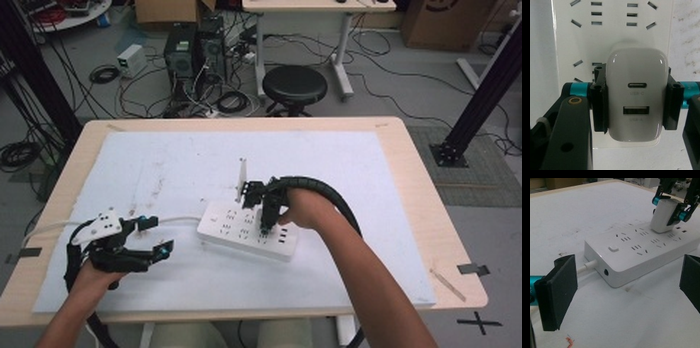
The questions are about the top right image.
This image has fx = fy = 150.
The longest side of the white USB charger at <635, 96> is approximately five centimetres.
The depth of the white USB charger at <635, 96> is eight centimetres.
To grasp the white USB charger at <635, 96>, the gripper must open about three centimetres.
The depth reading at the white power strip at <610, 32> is eleven centimetres.
